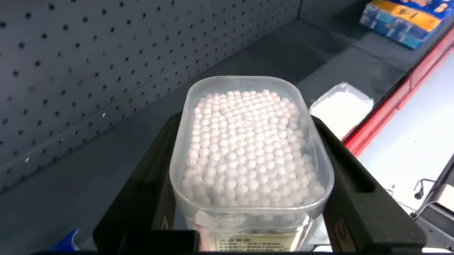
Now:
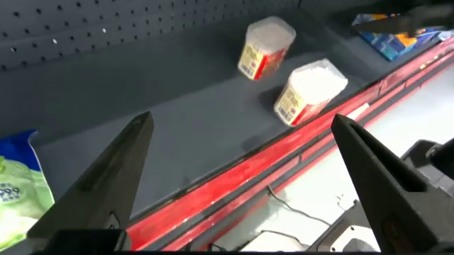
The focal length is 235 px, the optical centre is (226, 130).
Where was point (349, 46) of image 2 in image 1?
[363, 46]
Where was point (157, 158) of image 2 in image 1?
hidden
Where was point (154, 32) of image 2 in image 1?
[168, 90]
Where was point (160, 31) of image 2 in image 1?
[172, 87]
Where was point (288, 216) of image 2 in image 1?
hidden
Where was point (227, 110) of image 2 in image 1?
hidden
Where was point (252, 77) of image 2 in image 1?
hidden
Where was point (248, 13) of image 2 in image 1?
[252, 43]
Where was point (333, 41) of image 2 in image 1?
[345, 46]
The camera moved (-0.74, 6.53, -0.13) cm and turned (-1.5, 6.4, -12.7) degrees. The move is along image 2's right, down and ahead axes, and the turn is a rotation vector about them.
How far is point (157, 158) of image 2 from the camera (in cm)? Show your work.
In image 1: hidden, so can't triangulate
Depth ≈ 31.2 cm
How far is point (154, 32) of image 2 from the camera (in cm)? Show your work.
In image 1: (168, 90)
Lens distortion: small
Corrected for the turn = (168, 90) rotated by (1.5, -6.4, 12.7) degrees = (151, 67)
Disparity in y = 67 − 32 = 35 px
Pixels from centre = 67 − 130 = -63 px
Depth = (focal length × move down − pixels from centre × move ahead) ÷ disparity = (235 × 6.53 − (-63) × (-0.13)) ÷ 35 = (1534.55 − 8.19) ÷ 35 = 1526.36 ÷ 35 = 43.6 cm
